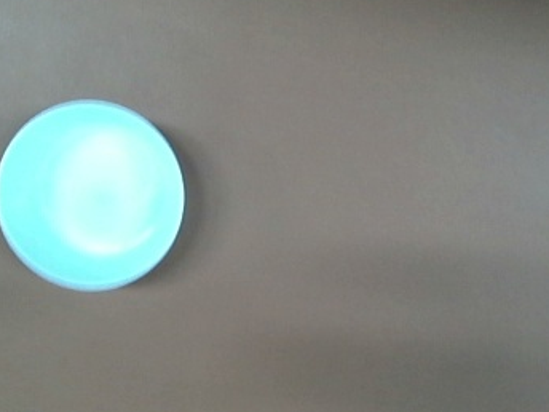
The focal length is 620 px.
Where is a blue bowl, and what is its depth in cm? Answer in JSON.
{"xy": [90, 181], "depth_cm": 42.7}
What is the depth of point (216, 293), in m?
0.454
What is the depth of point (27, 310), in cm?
44.7
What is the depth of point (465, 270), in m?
0.463
